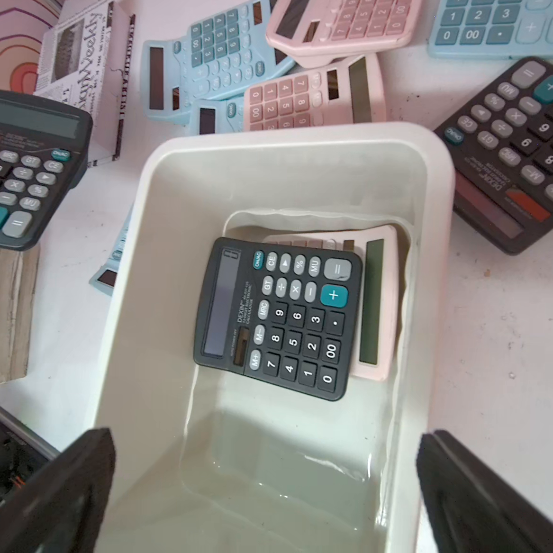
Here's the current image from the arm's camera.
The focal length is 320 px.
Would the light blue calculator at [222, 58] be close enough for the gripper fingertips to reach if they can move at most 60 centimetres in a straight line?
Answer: Yes
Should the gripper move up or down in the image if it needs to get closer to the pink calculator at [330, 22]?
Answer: Up
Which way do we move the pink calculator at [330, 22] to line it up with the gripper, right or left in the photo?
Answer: Left
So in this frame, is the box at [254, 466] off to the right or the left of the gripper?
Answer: Left
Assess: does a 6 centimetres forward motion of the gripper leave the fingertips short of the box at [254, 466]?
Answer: Yes
